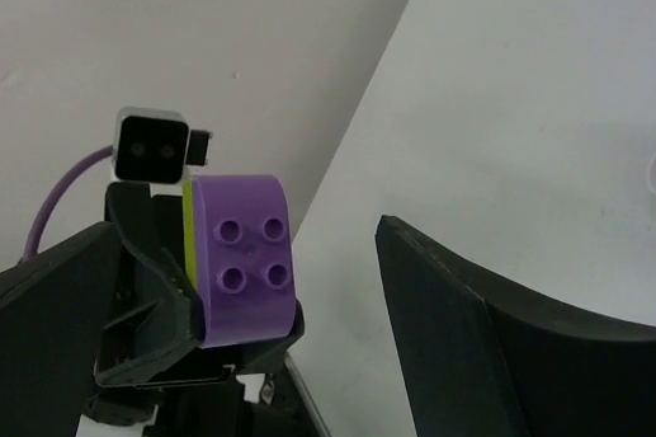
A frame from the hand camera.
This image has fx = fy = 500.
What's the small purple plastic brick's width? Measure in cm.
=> Maybe 3.3 centimetres.
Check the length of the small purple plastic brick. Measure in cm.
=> Around 5.9 centimetres, longest side.
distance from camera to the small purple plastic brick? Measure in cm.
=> It's about 17.3 centimetres away.
